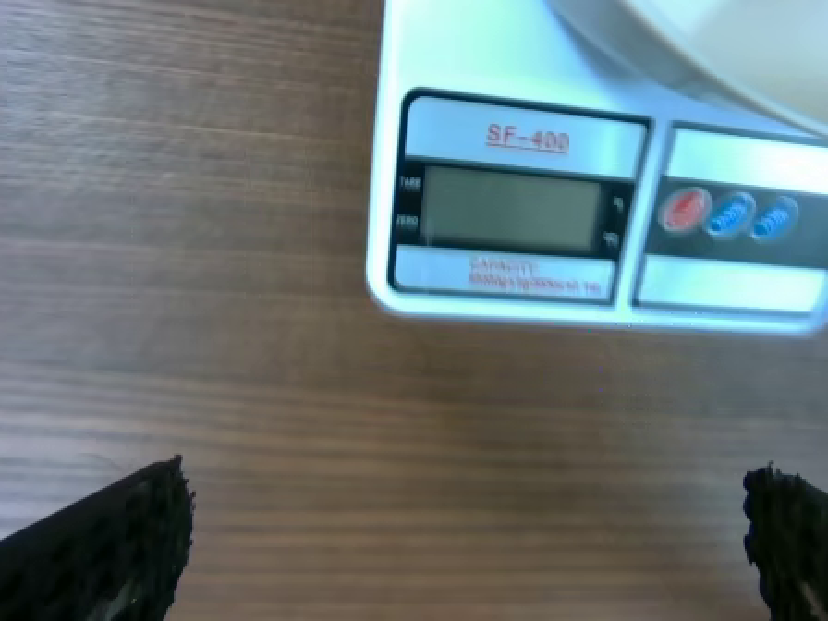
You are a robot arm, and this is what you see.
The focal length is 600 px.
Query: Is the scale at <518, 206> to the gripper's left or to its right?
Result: Right for the scale at <518, 206>.
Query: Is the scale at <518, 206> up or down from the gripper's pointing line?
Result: Move up.
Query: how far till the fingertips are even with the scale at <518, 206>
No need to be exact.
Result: The scale at <518, 206>: 9 centimetres.
